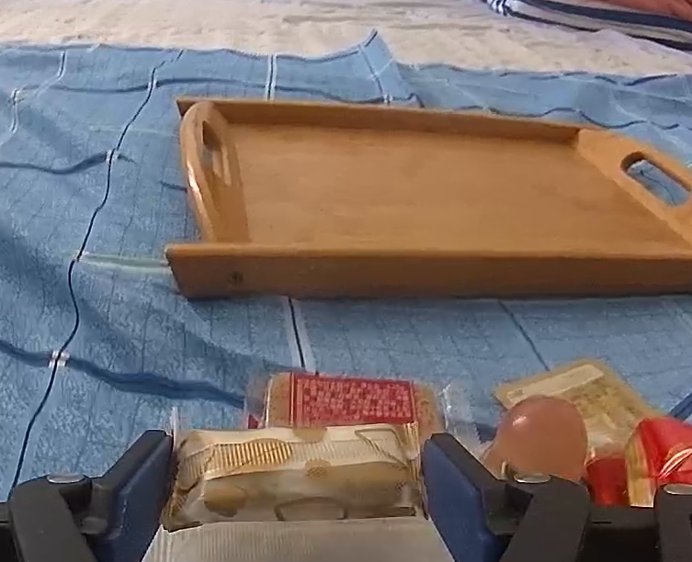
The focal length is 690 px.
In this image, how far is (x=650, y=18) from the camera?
1.31 meters

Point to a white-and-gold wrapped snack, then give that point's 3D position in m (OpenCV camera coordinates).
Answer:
(294, 483), at (-0.012, 0.050, 0.166)

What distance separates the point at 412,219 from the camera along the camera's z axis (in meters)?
0.40

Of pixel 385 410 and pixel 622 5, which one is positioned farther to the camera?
pixel 622 5

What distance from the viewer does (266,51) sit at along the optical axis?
819mm

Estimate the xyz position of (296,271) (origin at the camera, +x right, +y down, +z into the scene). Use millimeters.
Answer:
(-23, -5, 314)

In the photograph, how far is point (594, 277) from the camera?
13.86 inches

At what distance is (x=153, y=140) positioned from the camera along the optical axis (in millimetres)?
482

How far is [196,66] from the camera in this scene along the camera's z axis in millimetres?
697

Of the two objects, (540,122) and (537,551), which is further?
(540,122)

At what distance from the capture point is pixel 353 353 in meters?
0.29

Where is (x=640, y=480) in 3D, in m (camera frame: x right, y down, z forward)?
(0.094, 0.063, 0.197)

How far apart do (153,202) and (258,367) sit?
17.0cm

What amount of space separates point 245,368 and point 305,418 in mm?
33

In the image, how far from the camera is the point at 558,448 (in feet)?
0.70

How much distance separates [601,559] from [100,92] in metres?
0.59

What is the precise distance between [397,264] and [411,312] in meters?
0.02

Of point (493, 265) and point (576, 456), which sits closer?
point (576, 456)
